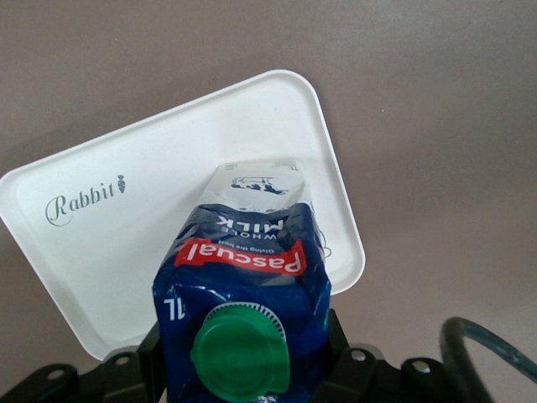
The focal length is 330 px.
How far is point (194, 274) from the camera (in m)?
0.114
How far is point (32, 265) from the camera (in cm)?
30.9
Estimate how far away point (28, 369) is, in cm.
34.9
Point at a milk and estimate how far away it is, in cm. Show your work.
Position in the image: (242, 269)
Endpoints: (153, 281), (330, 281)
Apparent span = 330 - 153 = 177 px
True span ~ 6.4 cm
Depth = focal length * true span / apparent span = 330 * 6.4 / 177 = 11.9 cm
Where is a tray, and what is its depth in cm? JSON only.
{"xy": [126, 252], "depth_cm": 31.3}
